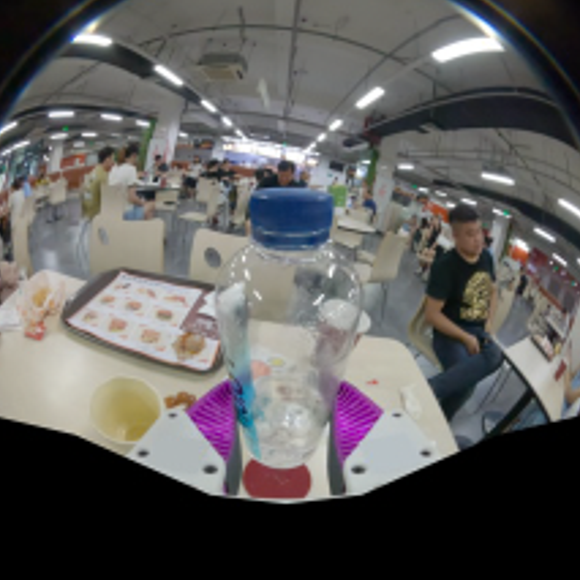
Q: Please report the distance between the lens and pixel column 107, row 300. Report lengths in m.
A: 0.44 meters
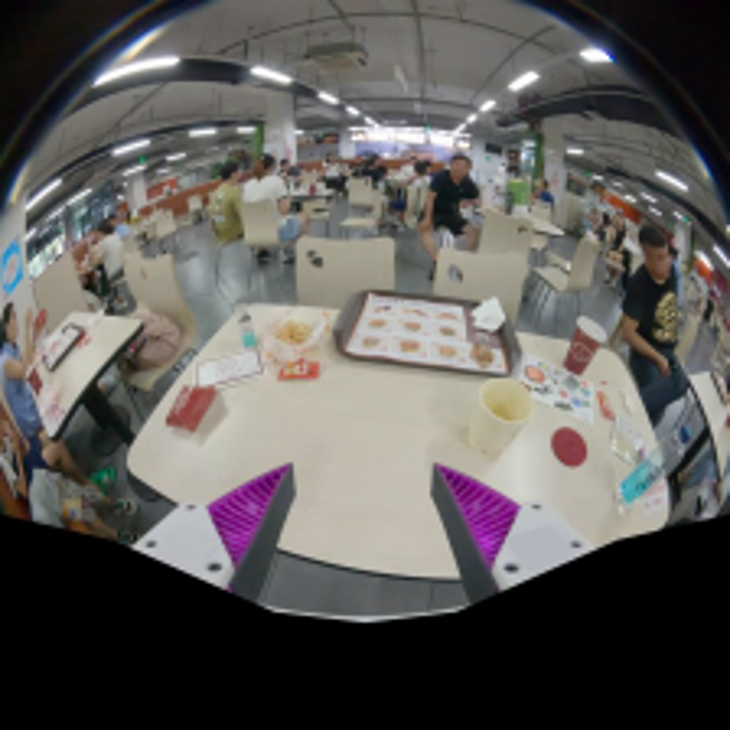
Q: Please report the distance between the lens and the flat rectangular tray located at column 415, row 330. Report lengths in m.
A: 0.68 meters
